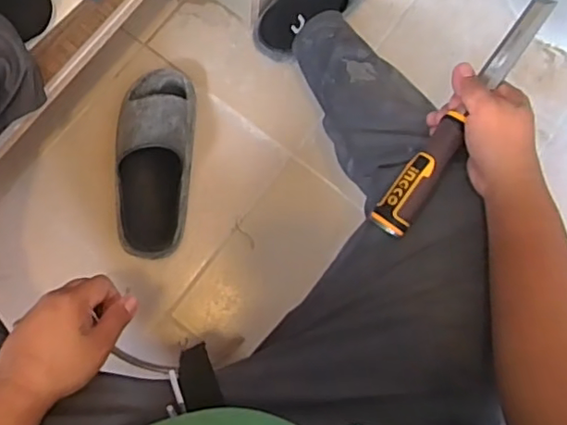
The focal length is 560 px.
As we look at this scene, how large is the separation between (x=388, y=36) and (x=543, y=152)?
303mm

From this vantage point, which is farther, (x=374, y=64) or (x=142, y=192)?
(x=142, y=192)

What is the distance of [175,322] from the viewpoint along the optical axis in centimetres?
83.0

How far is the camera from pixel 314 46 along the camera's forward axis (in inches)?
30.22

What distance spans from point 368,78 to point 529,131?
9.40 inches

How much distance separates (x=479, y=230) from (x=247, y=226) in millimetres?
398

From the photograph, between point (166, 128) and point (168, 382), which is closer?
point (168, 382)

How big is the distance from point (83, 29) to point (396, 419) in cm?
57.8

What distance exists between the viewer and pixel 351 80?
703 millimetres

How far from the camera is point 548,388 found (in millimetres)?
435

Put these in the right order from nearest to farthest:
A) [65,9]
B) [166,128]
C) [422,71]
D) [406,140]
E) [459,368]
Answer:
[459,368] → [406,140] → [65,9] → [166,128] → [422,71]

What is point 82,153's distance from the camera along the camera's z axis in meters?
0.836

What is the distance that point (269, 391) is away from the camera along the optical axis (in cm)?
52.6

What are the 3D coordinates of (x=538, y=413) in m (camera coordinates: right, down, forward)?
(0.178, 0.138, 0.436)

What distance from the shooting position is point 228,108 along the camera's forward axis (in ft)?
2.877

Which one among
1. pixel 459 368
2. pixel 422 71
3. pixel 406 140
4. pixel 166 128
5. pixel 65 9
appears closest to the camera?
pixel 459 368

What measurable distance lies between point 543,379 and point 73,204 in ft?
2.141

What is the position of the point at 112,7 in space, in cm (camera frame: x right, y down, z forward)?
(-23.0, -27.4, 70.5)

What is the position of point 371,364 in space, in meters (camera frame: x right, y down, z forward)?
(0.072, 0.124, 0.502)

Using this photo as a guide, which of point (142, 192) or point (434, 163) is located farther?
point (142, 192)

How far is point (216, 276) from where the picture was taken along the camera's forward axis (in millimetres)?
838

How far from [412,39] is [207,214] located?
0.438m

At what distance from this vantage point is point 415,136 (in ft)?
2.009
